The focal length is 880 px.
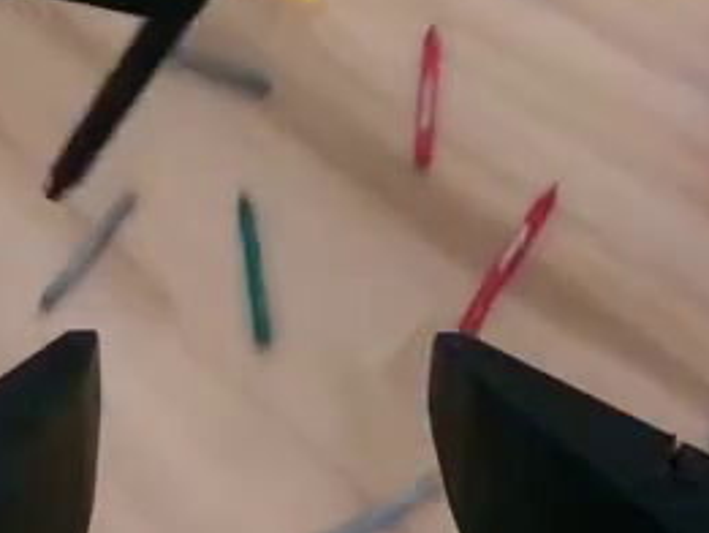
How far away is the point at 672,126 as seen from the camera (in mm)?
458

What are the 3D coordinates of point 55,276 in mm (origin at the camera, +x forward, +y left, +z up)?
(496, 175, -6)

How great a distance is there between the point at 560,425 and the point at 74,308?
44.3 cm

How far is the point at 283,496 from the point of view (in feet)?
1.418

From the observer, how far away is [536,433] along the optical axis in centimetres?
8.5

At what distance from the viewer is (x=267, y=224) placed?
483 millimetres

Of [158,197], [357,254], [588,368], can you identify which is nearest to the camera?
[588,368]

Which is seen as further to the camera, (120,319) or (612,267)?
(120,319)

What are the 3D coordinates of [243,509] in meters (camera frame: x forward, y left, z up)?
(0.434, 0.056, -0.119)

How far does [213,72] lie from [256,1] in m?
0.054

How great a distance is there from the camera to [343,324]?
45.6 centimetres

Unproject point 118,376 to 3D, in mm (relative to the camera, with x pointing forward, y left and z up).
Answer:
(470, 129, -60)

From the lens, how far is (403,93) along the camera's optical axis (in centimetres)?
49.4

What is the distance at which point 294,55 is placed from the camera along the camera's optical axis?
517 millimetres

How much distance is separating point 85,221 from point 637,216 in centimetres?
29.8

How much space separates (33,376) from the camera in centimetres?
8.6

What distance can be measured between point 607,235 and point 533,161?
52mm

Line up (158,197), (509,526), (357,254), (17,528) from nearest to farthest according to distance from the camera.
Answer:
(17,528) < (509,526) < (357,254) < (158,197)

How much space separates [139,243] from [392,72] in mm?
173

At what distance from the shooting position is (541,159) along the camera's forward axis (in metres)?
0.465

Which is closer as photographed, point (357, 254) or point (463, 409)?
point (463, 409)

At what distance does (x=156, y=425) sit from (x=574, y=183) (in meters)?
0.244

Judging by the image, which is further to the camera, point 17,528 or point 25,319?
point 25,319
